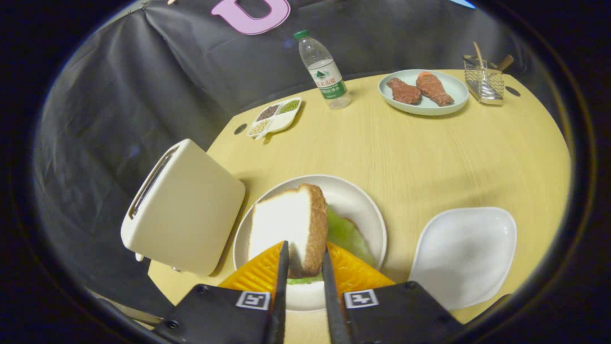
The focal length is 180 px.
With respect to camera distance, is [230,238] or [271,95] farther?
[271,95]

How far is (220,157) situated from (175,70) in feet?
2.018

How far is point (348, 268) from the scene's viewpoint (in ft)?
0.328

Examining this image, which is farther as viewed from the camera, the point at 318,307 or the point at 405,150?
the point at 405,150

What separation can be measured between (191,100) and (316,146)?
0.737 meters

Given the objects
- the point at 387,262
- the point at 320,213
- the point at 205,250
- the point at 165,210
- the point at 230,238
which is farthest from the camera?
the point at 230,238

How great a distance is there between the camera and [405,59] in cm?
41.9

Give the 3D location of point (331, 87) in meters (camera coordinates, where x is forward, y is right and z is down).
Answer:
(0.366, 0.057, -0.216)

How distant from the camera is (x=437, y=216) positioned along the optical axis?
173mm

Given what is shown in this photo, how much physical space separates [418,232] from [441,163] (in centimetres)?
12.3

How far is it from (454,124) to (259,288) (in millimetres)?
381

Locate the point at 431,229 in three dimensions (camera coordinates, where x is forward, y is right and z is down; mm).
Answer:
(168, 148, 77)

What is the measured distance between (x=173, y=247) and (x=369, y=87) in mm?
589

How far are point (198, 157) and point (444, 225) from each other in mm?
359

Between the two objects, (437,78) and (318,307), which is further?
(437,78)

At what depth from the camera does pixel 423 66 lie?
0.413 meters

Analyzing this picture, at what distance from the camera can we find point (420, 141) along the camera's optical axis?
0.260 meters

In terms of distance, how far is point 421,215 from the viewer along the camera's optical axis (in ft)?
0.630

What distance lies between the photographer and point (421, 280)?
13.5cm

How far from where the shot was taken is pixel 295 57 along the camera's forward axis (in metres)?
0.544

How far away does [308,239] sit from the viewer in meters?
0.126

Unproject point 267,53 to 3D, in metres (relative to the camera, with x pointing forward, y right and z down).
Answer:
(0.534, -0.140, -0.501)

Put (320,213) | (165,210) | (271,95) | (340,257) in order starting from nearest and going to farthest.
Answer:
(340,257), (320,213), (165,210), (271,95)
